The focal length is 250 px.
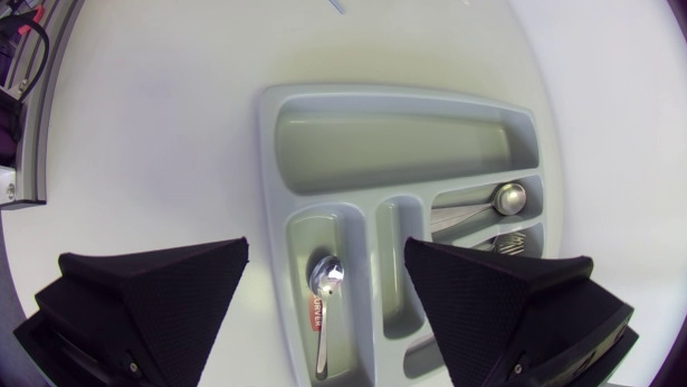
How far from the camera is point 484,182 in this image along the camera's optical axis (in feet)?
0.734

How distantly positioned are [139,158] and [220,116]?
8.0cm

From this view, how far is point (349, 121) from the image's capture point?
0.739ft

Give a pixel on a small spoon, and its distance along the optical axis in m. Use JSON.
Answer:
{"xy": [323, 299], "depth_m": 0.206}

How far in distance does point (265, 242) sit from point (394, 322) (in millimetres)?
139

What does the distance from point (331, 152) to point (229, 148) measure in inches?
3.40

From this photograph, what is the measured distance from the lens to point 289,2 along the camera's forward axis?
0.686 ft

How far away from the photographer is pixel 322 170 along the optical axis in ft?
0.705

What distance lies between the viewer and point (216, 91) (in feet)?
0.600

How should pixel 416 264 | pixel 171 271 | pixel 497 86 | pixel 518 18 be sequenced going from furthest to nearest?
1. pixel 518 18
2. pixel 497 86
3. pixel 416 264
4. pixel 171 271

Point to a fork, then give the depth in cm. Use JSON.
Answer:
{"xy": [513, 243], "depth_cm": 30.0}

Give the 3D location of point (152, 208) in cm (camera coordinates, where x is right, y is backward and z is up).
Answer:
(-15.1, -16.0, -1.4)

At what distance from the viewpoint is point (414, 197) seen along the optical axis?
0.198 m

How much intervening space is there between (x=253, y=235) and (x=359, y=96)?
13.9 centimetres

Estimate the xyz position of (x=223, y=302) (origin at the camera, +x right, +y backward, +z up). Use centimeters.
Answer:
(-4.7, -8.7, -4.4)

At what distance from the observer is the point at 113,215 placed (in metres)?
0.145

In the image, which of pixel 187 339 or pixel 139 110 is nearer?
pixel 187 339

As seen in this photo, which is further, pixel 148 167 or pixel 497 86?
pixel 497 86

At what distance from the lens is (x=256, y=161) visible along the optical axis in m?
0.195
